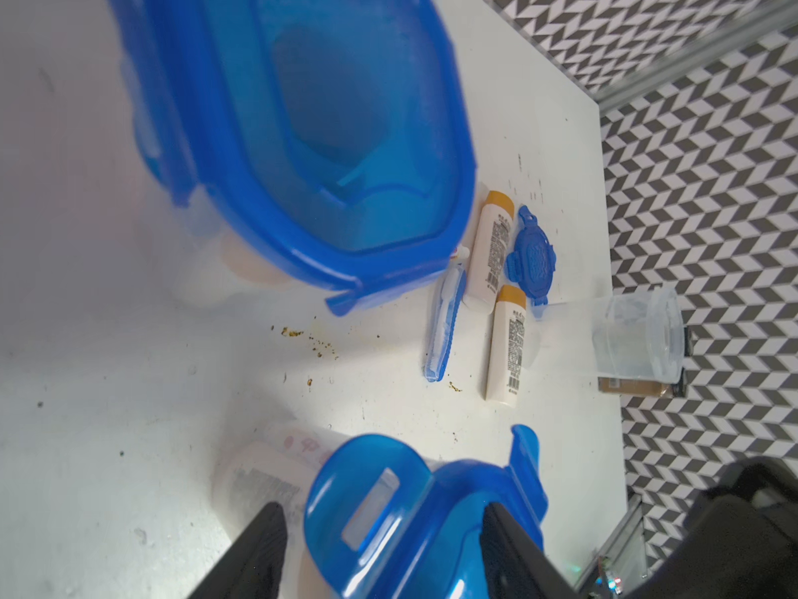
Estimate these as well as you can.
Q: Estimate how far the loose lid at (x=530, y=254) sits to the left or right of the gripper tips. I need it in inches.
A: 7.6 in right.
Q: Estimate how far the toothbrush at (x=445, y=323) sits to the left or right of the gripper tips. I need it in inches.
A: 2.7 in right.
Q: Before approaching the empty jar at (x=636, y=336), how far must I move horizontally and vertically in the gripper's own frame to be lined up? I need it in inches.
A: 9.4 in right, 2.3 in down.
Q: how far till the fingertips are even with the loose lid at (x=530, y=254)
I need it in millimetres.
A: ~332 mm.
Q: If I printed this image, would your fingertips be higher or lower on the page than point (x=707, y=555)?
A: Higher.
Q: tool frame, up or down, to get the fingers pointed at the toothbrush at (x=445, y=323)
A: Down.
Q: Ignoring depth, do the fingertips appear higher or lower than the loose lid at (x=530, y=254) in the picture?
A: Lower.
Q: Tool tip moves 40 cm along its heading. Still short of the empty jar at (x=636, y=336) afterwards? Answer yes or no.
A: No.
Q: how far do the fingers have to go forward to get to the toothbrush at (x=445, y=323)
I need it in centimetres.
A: ~20.8 cm.
